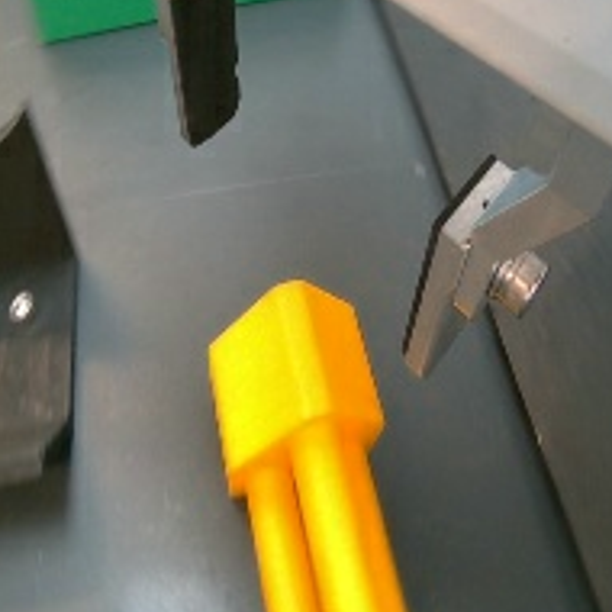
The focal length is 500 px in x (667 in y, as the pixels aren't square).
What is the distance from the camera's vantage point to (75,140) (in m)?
0.30

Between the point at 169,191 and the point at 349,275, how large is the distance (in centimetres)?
10.9

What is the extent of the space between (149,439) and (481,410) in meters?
0.15

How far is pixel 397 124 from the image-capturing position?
32.5cm

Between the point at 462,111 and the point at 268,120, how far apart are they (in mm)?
117

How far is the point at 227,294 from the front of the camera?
25.8 cm

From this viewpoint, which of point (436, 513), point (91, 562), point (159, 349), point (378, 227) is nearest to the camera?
point (91, 562)

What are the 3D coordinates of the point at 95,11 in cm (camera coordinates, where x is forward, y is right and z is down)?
(33.4, -14.3, -15.0)

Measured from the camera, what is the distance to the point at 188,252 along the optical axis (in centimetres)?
26.8

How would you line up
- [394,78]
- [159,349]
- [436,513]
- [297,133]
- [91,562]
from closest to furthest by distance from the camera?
[91,562]
[436,513]
[159,349]
[297,133]
[394,78]

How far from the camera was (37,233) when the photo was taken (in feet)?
0.78

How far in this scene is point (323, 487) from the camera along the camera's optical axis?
167 millimetres

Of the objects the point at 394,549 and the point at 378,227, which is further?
the point at 378,227

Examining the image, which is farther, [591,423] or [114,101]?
[114,101]

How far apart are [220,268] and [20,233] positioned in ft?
0.32

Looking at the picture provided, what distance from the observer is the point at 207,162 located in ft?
0.98

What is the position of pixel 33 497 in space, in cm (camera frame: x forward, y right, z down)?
(20.6, -11.5, 6.1)

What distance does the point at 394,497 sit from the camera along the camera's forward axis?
21.9cm

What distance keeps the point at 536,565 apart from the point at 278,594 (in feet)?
0.36

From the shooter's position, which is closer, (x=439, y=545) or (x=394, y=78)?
(x=439, y=545)

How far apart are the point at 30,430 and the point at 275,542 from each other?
0.366 feet

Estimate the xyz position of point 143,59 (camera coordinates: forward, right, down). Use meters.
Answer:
(0.336, -0.110, -0.125)

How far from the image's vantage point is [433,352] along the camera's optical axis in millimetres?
132
